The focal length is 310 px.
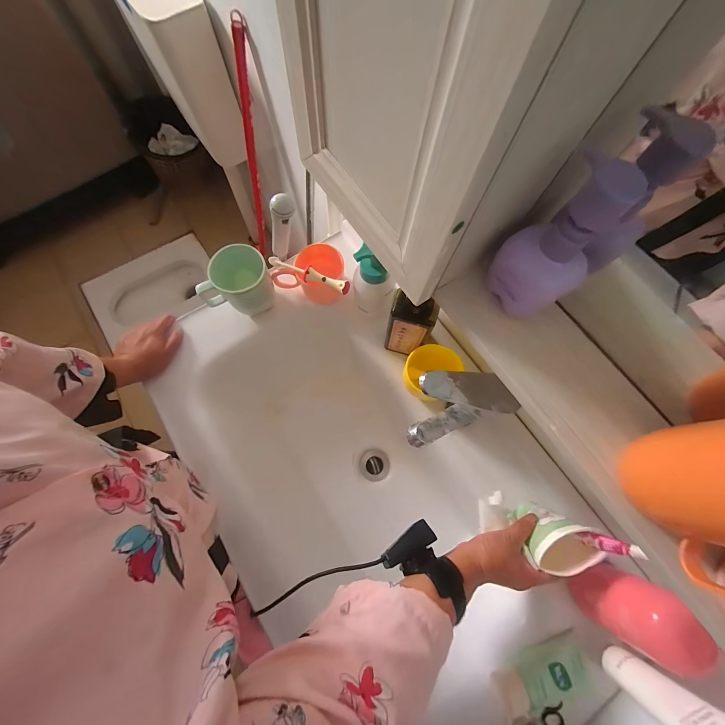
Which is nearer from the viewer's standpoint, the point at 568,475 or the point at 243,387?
the point at 568,475

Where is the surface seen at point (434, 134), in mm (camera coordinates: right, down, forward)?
(40, -128, 176)

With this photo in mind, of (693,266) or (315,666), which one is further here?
(693,266)

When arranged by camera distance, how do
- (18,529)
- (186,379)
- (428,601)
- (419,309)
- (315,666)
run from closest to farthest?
(18,529), (315,666), (428,601), (419,309), (186,379)

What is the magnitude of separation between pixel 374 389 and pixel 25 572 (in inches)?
20.53

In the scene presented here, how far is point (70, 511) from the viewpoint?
19.6cm

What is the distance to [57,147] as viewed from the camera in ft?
4.27

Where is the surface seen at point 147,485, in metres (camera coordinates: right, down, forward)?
(-0.176, 0.100, 0.257)

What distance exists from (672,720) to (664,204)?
684 millimetres

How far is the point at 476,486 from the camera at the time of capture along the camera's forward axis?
56.5 cm

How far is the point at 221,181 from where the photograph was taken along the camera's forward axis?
1462 millimetres

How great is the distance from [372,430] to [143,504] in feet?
1.48

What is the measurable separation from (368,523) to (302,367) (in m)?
0.33

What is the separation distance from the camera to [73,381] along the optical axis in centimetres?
38.3

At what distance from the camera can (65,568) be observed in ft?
0.57

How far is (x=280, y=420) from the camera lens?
24.58 inches

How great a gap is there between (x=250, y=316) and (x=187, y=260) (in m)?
1.23

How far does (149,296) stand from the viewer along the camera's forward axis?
5.053 ft

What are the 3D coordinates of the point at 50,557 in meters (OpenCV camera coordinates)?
(-0.173, 0.108, 0.174)

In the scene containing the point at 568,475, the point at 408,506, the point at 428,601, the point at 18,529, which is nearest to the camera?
the point at 18,529

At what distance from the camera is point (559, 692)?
400mm

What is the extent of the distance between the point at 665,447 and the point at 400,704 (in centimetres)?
28.2

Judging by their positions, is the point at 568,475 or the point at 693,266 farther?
the point at 693,266
